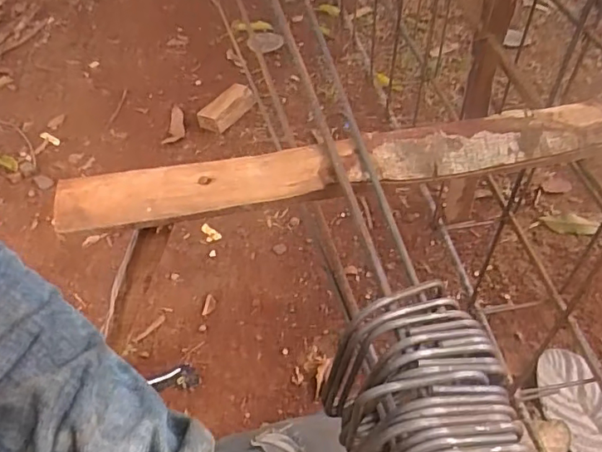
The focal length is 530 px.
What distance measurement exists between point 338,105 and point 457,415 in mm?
1027

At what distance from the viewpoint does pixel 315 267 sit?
0.93 m

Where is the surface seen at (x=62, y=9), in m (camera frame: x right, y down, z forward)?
(-0.693, -0.630, 1.587)

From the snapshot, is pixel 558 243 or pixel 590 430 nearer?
pixel 590 430

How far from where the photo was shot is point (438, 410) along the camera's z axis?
0.30 metres

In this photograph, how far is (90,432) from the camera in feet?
0.89

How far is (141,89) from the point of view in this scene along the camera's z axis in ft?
4.27

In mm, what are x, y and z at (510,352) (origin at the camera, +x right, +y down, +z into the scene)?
(320, 194, 802)

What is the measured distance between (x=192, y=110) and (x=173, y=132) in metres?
0.10

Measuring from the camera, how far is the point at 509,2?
70.8 centimetres

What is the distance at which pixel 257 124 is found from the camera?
119.9 centimetres

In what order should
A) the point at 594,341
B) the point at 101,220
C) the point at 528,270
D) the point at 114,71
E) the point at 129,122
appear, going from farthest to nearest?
the point at 114,71 > the point at 129,122 > the point at 528,270 > the point at 594,341 > the point at 101,220

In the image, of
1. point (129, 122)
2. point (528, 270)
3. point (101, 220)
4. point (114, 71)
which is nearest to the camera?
point (101, 220)

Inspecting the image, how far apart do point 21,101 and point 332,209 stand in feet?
2.64

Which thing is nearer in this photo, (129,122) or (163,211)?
(163,211)

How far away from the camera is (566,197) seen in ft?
3.42

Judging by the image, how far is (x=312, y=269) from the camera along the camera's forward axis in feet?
3.04

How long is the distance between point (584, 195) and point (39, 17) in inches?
58.61

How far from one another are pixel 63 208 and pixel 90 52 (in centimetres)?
114.3

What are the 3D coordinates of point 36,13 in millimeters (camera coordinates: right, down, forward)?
(-744, -599, 1541)

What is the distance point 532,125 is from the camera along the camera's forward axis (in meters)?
0.47

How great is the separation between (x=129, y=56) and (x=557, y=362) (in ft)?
3.96

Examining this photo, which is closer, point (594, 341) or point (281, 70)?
point (594, 341)
